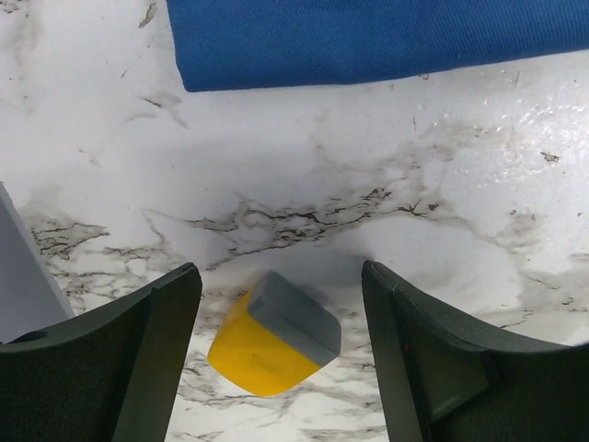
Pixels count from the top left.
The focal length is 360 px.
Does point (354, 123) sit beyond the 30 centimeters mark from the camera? no
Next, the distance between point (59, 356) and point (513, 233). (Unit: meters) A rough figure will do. 0.14 meters
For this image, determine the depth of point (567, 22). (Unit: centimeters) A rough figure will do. 9 centimeters
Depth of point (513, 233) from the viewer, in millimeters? 135 millimeters
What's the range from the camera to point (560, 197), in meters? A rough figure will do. 0.13 meters
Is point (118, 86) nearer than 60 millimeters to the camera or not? no
